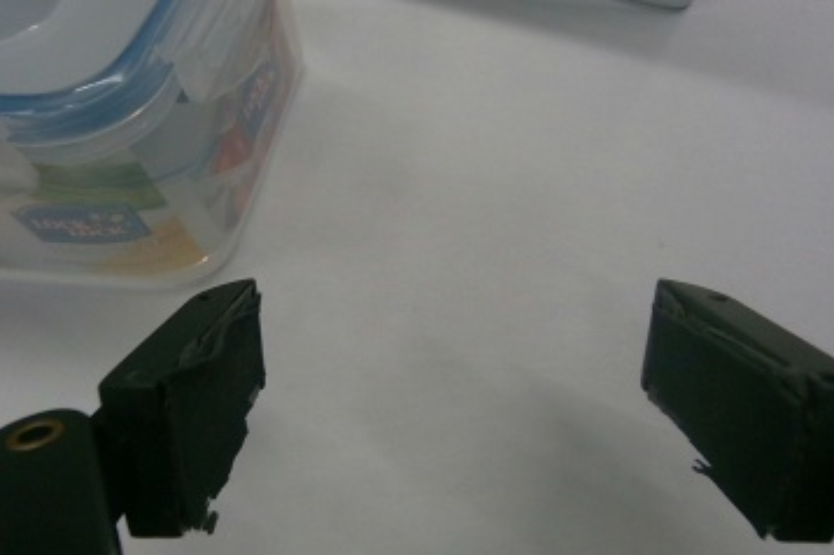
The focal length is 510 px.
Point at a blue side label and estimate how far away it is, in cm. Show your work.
Pixel: (61, 222)
Opposite edges: (24, 225), (145, 225)
Apparent size = 145 - 24 = 121 px
True size: about 3.1 cm
Distance = focal length * true size / apparent size = 510 * 3.1 / 121 = 13.1 cm
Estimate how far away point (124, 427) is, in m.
0.06
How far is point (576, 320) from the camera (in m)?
0.14
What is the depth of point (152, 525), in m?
0.07
